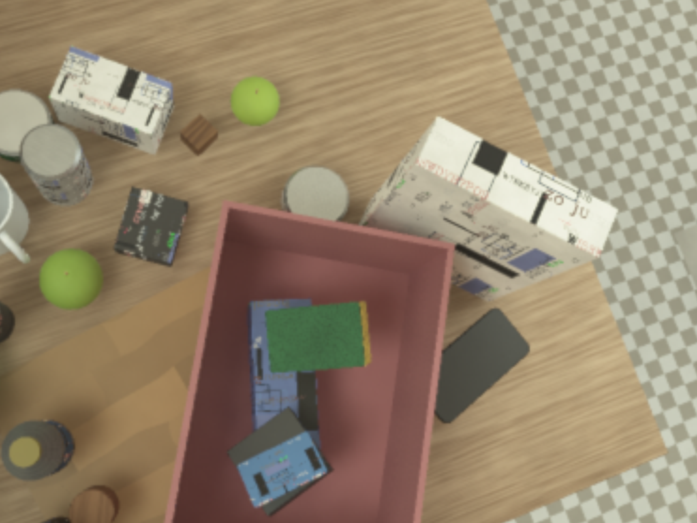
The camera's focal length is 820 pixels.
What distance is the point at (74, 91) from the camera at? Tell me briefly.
About 968 millimetres from the camera.
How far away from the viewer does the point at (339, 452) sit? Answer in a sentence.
It's roughly 1020 millimetres from the lens.
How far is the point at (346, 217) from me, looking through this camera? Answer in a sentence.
The camera is 1084 millimetres from the point at (346, 217).
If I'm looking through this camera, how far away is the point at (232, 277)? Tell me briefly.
Around 1036 millimetres.
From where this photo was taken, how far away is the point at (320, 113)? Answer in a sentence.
Its depth is about 1104 millimetres.
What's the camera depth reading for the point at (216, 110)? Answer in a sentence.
It's about 1079 millimetres away.
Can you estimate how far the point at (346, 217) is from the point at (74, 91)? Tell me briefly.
370 millimetres
